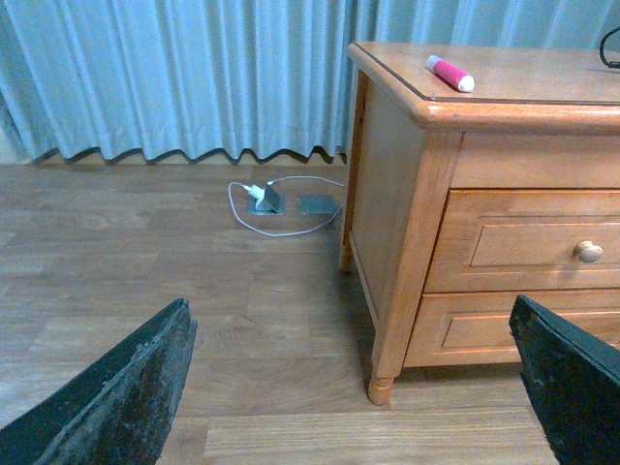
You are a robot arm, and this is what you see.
The surface at (547, 220) or the surface at (472, 390): which one is nearer the camera?
the surface at (547, 220)
Can you see a pink marker?
yep
closer one? the surface at (278, 398) / the surface at (164, 181)
the surface at (278, 398)
Locate a wooden floor with one point. If something is missing from the image, reply none.
(145, 271)
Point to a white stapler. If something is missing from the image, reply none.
none
